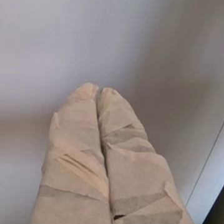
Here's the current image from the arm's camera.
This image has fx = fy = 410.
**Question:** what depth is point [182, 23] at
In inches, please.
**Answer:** Its depth is about 19.2 in.

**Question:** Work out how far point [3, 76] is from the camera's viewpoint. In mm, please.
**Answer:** Estimated at 470 mm.

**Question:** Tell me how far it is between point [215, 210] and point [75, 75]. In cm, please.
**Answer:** They're about 61.1 cm apart.

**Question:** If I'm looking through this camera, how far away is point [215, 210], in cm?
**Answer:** The camera is 97.0 cm from point [215, 210].

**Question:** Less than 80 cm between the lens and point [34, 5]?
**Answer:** yes

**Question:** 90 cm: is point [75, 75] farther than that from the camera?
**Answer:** no

